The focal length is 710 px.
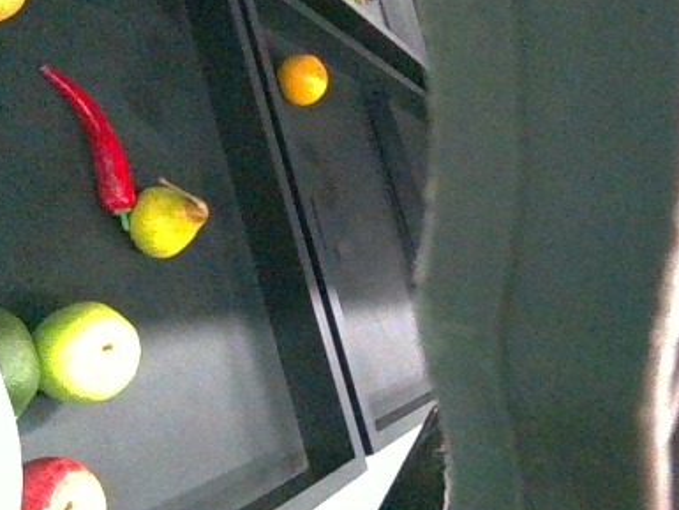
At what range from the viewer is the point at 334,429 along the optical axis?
872 millimetres

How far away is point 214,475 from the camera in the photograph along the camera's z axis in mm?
718

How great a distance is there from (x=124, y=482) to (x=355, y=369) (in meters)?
0.383

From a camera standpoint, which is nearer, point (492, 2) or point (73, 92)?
point (492, 2)

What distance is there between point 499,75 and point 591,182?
0.037ft

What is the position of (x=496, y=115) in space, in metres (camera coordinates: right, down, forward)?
(0.013, -0.011, 0.057)

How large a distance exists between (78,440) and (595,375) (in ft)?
1.972

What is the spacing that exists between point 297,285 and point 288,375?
0.373 feet

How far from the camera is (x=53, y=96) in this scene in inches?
27.37

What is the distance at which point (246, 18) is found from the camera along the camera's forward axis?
3.339 ft

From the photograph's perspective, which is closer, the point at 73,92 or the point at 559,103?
the point at 559,103

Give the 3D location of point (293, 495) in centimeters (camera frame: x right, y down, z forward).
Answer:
(-4.9, 26.2, 76.5)

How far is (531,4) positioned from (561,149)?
0.037ft

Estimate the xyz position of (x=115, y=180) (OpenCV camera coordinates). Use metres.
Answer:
(-0.210, -0.069, 0.692)

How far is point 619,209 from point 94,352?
54.7cm

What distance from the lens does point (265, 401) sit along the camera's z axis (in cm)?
83.5

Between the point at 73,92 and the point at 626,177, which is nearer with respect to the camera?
the point at 626,177

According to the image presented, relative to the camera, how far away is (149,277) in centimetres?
72.9

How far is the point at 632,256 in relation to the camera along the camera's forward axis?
5.5 centimetres

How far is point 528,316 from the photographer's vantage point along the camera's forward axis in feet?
0.194

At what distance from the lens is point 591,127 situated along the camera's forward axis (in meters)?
0.054
